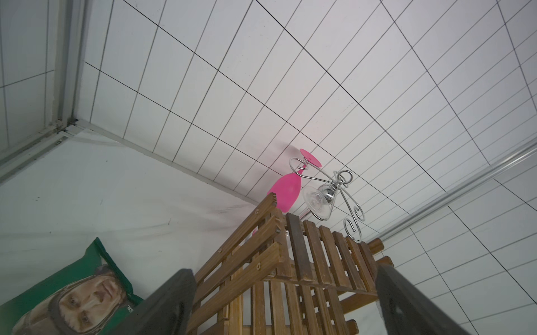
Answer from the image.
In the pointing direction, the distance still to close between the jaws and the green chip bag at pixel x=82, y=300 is 9 cm.
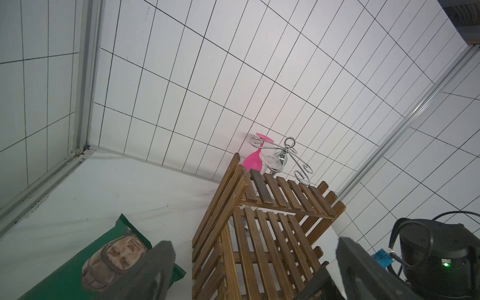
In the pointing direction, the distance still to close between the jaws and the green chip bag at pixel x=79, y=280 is 9 cm.
